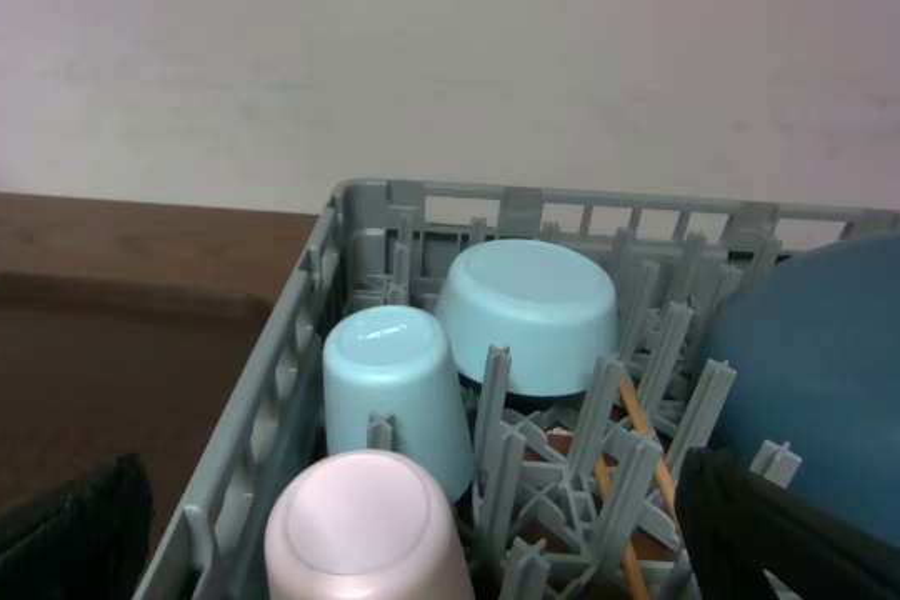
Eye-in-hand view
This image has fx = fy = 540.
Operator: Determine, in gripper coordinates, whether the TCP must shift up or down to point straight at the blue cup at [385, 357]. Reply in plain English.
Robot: The gripper should go down.
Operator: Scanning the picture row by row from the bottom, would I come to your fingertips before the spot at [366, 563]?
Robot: No.
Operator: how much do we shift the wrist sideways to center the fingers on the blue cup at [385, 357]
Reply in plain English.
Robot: I'd say 0.7cm left.
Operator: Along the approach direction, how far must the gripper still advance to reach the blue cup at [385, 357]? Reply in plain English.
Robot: About 12.6cm.
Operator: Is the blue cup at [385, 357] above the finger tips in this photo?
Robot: Yes.
